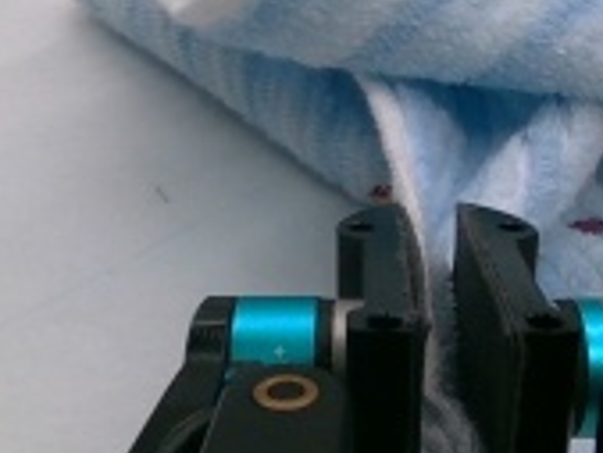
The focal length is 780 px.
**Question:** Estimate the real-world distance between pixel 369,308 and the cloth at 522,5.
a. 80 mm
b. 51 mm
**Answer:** a

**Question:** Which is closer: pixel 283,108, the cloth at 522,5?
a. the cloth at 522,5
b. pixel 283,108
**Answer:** a

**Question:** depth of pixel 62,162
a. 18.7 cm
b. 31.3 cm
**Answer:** a

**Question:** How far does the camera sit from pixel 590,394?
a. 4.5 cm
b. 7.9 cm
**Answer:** b

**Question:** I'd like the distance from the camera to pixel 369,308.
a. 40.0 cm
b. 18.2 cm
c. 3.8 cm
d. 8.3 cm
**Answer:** d

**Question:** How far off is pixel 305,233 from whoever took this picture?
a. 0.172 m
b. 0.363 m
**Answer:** a

